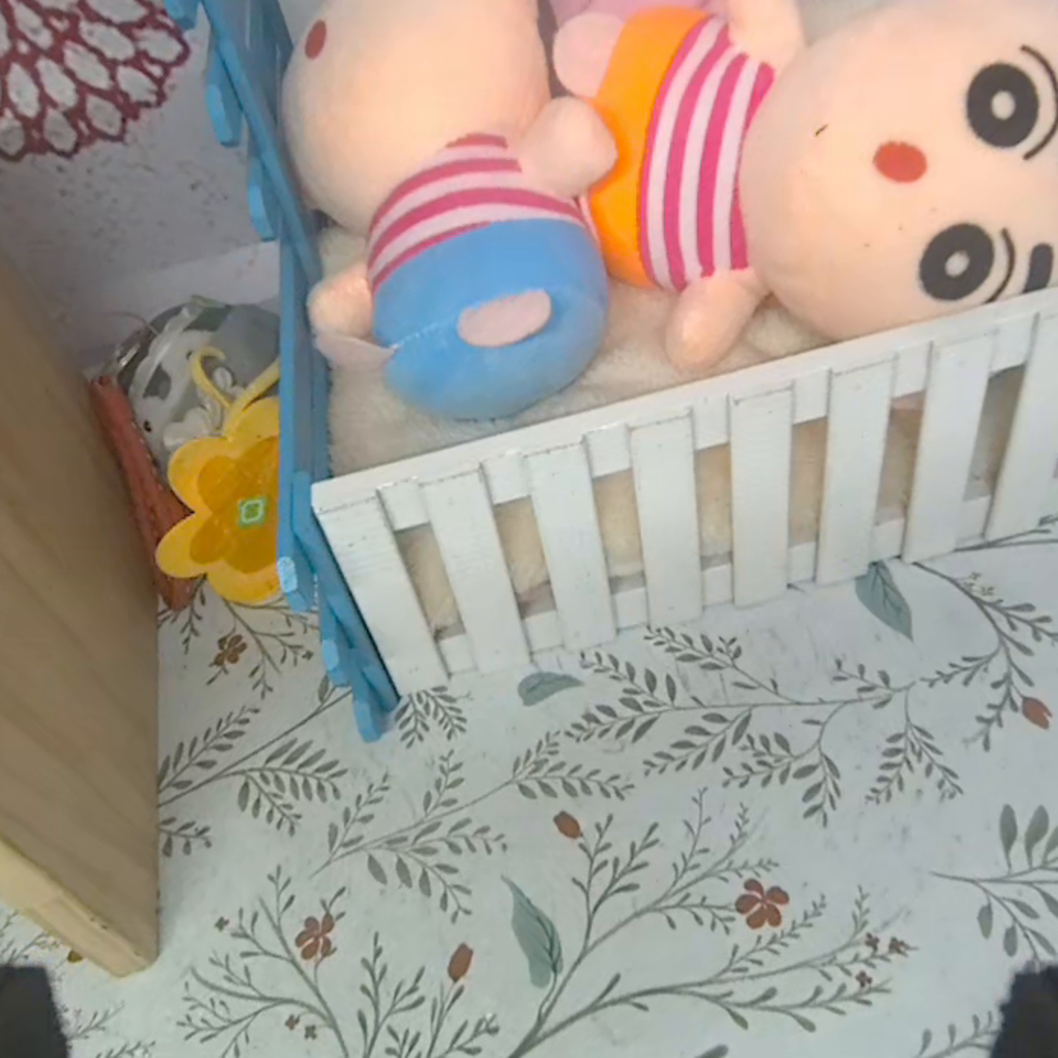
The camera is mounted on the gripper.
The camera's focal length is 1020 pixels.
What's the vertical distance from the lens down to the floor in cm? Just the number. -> 31.8
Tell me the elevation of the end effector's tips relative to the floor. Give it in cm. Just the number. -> 21.5
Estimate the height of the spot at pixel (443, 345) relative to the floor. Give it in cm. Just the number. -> 10.2
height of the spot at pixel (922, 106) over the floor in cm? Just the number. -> 14.7
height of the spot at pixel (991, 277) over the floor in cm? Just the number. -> 10.8
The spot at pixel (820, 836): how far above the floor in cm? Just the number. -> 0.0
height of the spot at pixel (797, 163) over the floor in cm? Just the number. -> 13.4
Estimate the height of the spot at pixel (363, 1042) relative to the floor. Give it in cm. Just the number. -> 0.0
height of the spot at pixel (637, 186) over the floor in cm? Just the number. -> 11.4
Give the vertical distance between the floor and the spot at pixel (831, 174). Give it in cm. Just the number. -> 13.4
